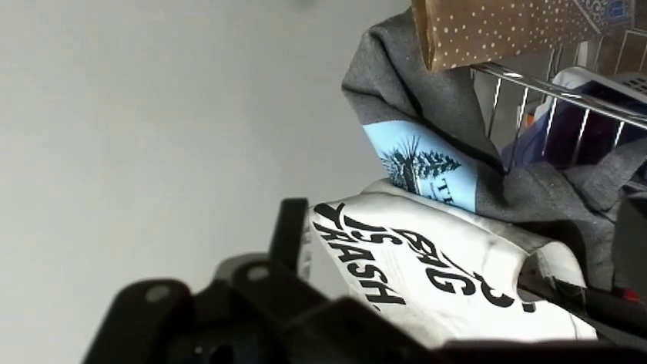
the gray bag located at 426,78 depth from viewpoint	51cm
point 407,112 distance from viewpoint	52cm
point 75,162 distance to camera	75cm
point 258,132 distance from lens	90cm
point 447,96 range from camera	51cm
